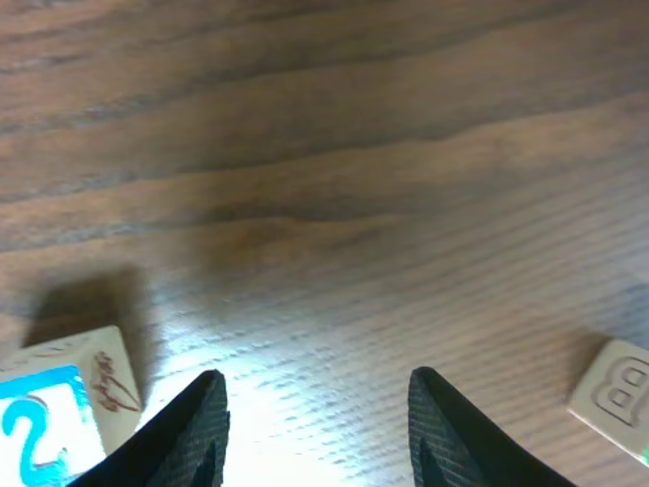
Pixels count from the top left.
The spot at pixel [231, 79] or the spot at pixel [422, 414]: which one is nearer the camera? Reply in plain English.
The spot at pixel [422, 414] is the nearer one.
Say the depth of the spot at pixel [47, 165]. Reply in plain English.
The depth is 120 mm.
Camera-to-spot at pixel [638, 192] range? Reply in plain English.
About 146 mm from the camera.
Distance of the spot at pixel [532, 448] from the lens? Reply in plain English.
I'd estimate 150 mm.
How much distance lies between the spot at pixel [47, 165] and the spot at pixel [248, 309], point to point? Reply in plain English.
My estimate is 69 mm.
